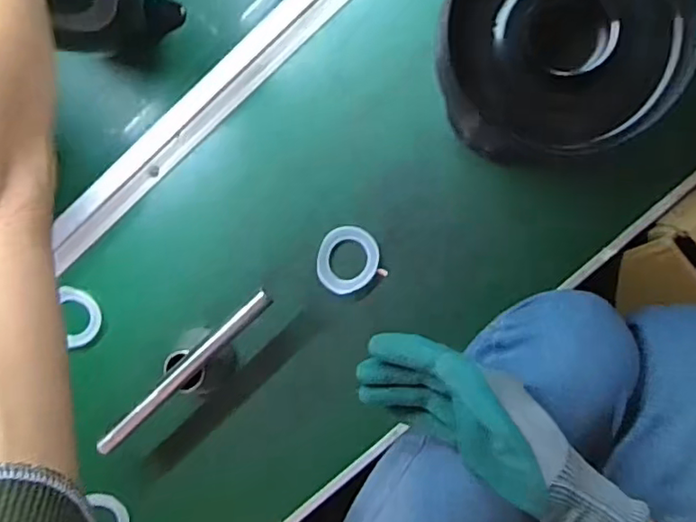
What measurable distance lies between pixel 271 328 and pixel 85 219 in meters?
0.206

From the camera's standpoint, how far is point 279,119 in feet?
1.847

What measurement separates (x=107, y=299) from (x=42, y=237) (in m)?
0.319

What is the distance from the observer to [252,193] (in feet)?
1.872

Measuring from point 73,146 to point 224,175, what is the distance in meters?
0.152

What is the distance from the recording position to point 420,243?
562 millimetres

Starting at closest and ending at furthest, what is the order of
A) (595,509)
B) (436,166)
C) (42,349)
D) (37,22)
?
1. (42,349)
2. (37,22)
3. (595,509)
4. (436,166)

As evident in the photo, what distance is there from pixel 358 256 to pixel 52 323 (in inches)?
12.87

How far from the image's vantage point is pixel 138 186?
574 millimetres

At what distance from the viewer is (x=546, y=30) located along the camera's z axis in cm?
30.9

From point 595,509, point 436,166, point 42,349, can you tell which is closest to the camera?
point 42,349

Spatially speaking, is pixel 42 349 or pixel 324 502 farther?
pixel 324 502

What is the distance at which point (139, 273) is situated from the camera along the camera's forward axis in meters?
0.580

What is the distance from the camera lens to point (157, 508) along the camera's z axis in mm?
594

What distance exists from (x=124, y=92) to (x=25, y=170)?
0.338 m

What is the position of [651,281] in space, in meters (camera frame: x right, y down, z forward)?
(0.261, 0.017, 0.515)

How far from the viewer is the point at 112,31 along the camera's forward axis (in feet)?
1.790

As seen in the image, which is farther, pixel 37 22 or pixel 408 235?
pixel 408 235

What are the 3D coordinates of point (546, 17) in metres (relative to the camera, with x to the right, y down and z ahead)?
(0.102, -0.125, 0.307)

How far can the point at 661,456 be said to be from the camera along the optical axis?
434 mm

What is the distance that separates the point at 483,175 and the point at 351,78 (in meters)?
0.151

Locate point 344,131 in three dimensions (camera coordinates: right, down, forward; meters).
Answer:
(-0.003, -0.119, 0.553)

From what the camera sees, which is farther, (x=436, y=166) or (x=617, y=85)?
(x=436, y=166)
